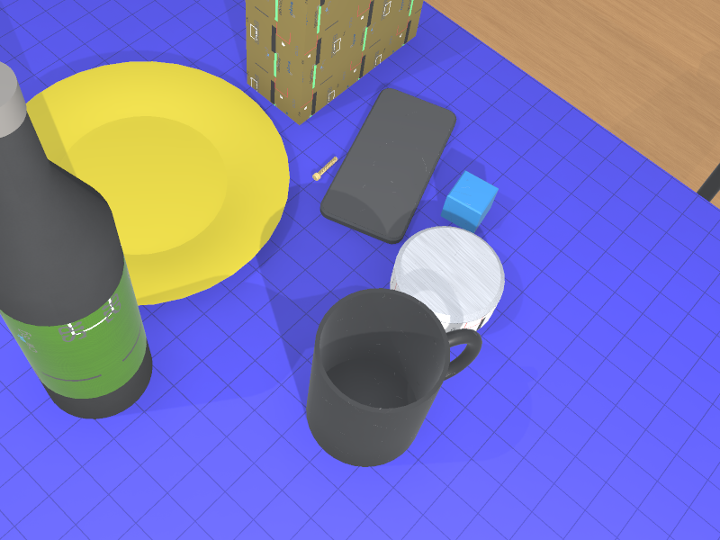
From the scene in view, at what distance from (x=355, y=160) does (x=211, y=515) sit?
31.2 centimetres

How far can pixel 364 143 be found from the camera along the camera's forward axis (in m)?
0.72

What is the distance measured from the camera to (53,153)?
68.9cm

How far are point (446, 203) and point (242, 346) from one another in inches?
7.94

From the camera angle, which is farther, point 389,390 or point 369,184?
point 369,184

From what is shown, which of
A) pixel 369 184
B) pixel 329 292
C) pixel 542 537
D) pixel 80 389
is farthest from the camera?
pixel 369 184

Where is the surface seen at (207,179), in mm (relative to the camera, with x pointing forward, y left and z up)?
(695, 126, 75)

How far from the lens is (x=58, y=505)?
0.56 m

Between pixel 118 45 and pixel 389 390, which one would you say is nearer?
pixel 389 390

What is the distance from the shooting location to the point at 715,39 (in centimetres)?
206.8

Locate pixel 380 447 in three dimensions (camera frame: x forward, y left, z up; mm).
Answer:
(558, -13, -117)

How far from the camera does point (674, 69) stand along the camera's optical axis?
200.1 cm

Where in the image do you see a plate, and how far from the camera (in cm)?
[169,168], 69.7 cm

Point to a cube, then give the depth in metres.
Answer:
(469,202), 0.678 metres

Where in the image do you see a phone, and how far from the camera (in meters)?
(389, 166), 0.716 meters

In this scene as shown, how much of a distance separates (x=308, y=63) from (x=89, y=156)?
0.20 metres

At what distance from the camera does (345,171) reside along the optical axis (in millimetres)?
709

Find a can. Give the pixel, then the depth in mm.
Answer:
(451, 275), 638 mm

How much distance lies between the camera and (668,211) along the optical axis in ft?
2.41

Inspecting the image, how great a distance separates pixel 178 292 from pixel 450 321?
20.3cm

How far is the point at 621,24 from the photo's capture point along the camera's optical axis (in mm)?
2058
